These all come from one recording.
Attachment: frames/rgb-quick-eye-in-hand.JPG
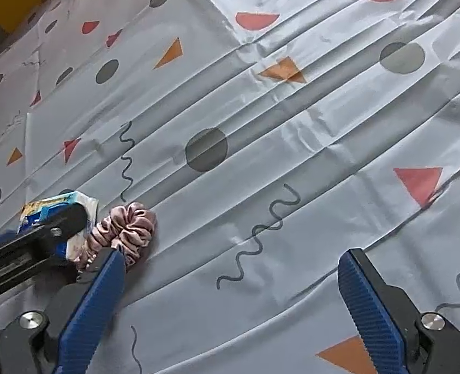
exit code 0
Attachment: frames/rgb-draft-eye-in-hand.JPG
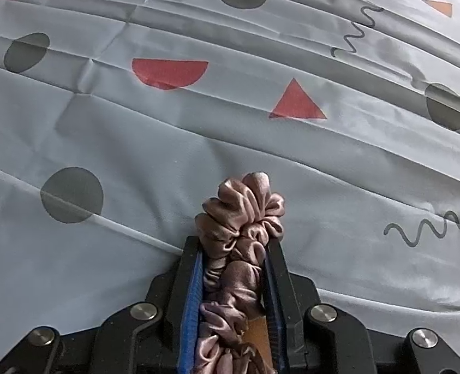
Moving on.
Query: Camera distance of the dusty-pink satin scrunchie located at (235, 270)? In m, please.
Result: 0.104
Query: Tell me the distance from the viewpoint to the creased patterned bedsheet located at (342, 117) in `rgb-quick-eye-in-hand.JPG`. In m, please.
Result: 0.185
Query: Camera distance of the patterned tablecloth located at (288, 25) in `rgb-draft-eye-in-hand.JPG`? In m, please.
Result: 0.173
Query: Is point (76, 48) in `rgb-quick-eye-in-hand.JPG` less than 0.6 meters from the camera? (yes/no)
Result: yes
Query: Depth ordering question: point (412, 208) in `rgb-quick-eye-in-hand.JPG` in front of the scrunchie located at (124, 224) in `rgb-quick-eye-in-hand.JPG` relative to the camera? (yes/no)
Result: yes
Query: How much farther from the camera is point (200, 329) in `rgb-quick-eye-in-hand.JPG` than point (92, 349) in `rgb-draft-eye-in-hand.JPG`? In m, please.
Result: 0.103
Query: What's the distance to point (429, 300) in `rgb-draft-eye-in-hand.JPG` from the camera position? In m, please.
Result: 0.119
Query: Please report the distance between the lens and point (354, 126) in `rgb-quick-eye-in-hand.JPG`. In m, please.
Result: 0.180
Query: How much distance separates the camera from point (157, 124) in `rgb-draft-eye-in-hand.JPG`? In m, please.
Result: 0.144
